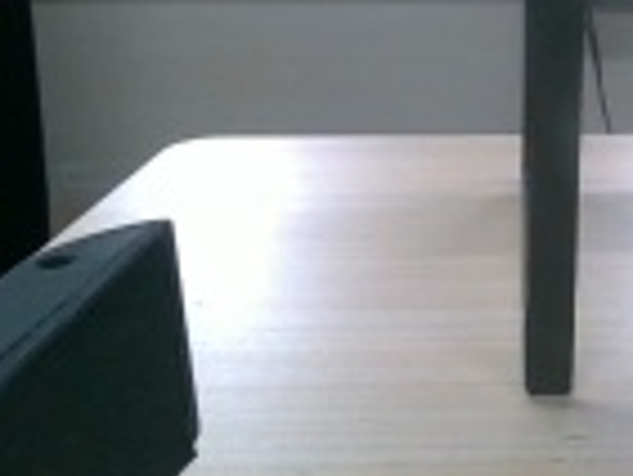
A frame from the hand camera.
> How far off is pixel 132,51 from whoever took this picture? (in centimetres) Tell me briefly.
Around 153 centimeters.
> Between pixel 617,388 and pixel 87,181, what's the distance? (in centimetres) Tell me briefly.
Straight line: 142 centimeters.
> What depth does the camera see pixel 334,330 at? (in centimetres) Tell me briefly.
The camera is 32 centimeters from pixel 334,330.
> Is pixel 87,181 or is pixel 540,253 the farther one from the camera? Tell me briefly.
The more distant is pixel 87,181.
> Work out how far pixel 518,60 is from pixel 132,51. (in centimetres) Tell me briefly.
Approximately 57 centimeters.
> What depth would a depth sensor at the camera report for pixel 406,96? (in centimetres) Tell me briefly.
Approximately 147 centimeters.
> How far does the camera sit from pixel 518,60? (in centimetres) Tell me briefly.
142 centimeters, roughly.
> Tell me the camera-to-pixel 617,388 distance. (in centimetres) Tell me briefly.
I'd estimate 27 centimeters.
